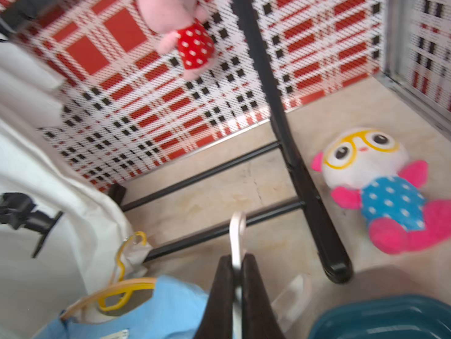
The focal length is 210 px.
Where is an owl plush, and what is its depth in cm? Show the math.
Location: (371, 178)
Edges: (364, 217), (421, 160)
Size in the image = √((421 - 364)² + (217 - 160)²) = 81 px
True size ≈ 11.1 cm
Depth = focal length · true size / size in the image = 210 · 11.1 / 81 = 28.8 cm
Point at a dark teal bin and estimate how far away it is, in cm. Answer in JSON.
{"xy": [416, 319], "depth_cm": 23.1}
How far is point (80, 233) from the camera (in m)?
0.435
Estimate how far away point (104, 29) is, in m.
0.460
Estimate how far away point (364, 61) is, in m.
0.540
